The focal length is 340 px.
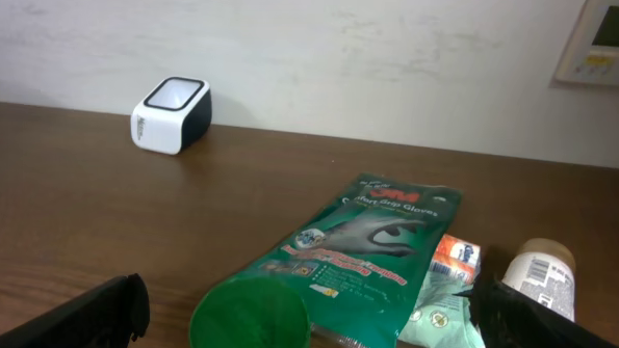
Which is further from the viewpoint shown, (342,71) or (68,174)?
(342,71)

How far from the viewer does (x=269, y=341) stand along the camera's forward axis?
0.587 feet

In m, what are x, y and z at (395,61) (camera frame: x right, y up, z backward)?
(0.138, 0.180, -0.542)

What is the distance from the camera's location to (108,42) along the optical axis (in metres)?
0.581

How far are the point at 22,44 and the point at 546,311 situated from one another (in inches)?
32.27

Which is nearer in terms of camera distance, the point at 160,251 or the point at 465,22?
the point at 160,251

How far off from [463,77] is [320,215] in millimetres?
348

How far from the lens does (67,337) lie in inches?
2.63

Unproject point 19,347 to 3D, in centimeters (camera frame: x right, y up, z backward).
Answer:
(-5.1, -3.1, -5.8)

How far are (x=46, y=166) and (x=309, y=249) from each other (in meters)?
0.403

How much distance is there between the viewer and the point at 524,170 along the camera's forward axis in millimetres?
567

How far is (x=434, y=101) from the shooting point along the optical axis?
568 mm

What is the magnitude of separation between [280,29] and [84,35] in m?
0.349

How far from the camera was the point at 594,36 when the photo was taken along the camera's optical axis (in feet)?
1.593

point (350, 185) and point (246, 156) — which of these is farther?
point (246, 156)

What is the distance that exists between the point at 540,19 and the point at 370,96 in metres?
0.261

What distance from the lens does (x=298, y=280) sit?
0.835ft

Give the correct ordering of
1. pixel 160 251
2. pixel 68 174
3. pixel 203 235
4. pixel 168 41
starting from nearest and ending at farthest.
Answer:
pixel 160 251
pixel 203 235
pixel 68 174
pixel 168 41

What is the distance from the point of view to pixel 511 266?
1.028 ft

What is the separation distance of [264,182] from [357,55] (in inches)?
10.13

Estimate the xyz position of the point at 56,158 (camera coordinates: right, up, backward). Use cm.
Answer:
(-36.7, 2.2, -47.9)

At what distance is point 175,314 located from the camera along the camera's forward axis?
277mm

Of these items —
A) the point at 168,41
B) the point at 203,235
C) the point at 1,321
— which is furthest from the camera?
the point at 168,41
